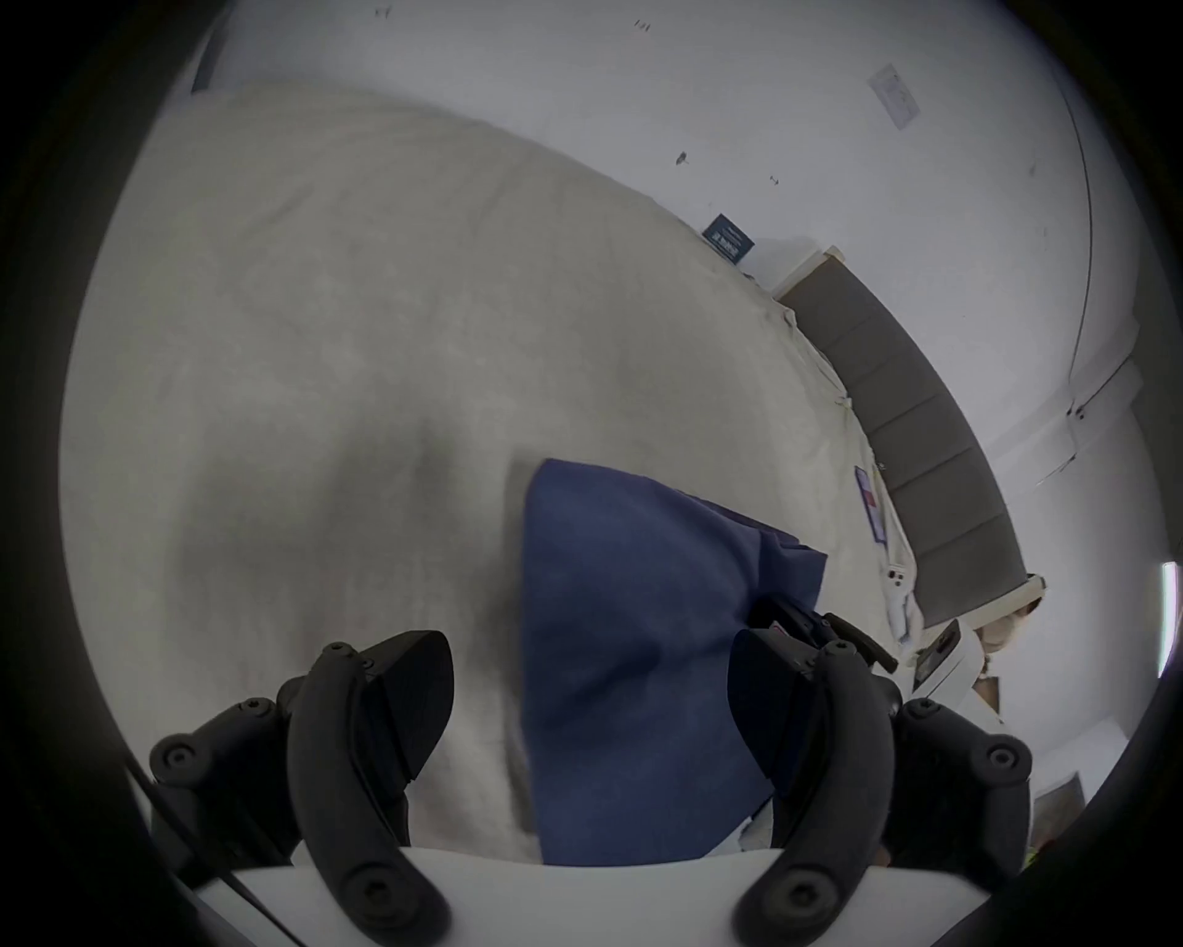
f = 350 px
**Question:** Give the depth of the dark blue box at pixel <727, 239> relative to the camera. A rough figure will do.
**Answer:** 37 in

